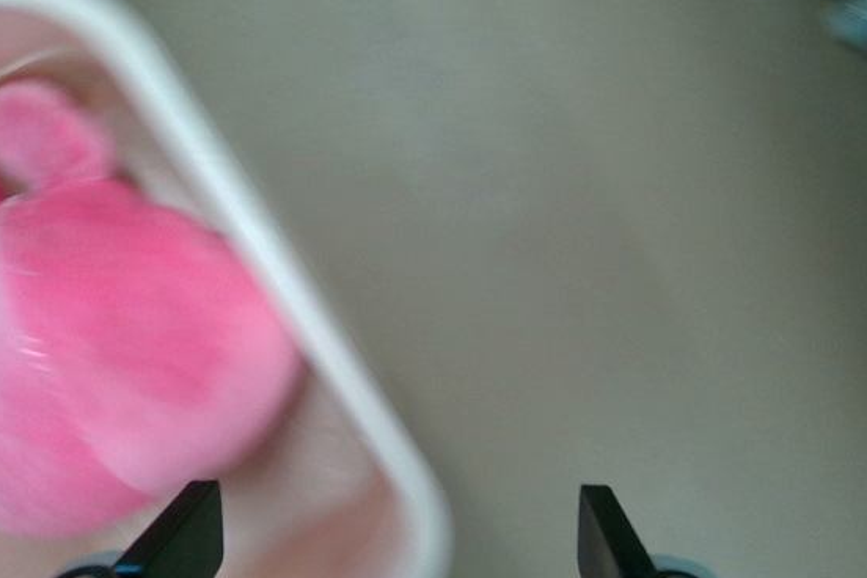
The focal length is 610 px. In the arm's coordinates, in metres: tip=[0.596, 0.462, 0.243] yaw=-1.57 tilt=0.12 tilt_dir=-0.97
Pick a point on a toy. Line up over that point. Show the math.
Toy: at (120, 362)
Where the gripper would land: (390, 353)
Gap right in the image ≈ -0.121 m
Gap up in the image ≈ 0.020 m
Image right, in the arm's axes = (cos(yaw), sin(yaw)) = (cos(-1.57), sin(-1.57)) = (0.001, -1.000)
Image up, in the arm's axes = (-sin(yaw), cos(yaw)) = (1.000, 0.001)
Move = gap right × image right + gap up × image up = -0.121 × (0.001, -1.000) + 0.020 × (1.000, 0.001) = (0.020, 0.121) m
New position = tip + move = (0.596, 0.462) + (0.020, 0.121) = (0.616, 0.583) m
Length of the move = √(0.020² + 0.121²) = 0.123 m
Lined up already (within 0.02 m)? 0.123 ≥ 0.02, so no
